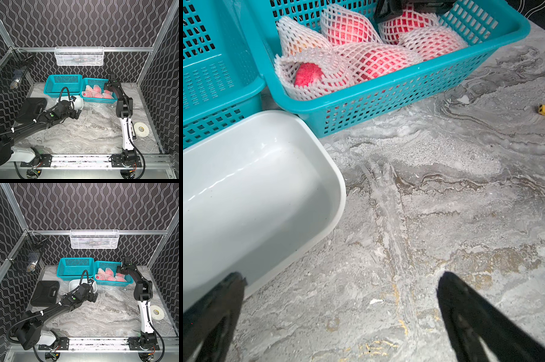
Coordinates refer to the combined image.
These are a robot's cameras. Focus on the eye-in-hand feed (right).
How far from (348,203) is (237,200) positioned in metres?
0.15

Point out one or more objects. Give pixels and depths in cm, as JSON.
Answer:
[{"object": "white tub", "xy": [199, 203], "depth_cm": 24.1}]

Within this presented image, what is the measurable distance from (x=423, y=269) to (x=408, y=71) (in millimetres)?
215

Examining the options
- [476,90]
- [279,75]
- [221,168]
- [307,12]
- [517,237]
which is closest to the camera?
[279,75]

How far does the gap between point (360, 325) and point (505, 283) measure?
0.17 m

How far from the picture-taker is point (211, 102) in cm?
18.3

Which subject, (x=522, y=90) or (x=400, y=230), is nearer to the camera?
(x=400, y=230)

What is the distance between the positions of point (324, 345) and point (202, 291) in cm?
14.3

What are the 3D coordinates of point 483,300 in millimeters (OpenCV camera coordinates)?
(45, 43, 85)

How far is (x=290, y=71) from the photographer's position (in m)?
0.20

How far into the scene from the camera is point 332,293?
231mm

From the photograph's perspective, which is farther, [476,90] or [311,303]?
[476,90]

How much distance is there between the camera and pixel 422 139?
0.32 meters

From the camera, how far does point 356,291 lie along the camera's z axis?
0.23 meters

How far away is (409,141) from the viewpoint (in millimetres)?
320

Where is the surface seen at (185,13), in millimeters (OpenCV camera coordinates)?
(-282, -248, 279)

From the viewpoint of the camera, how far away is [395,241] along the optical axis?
0.858 ft

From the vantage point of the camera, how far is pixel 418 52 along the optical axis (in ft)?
0.94
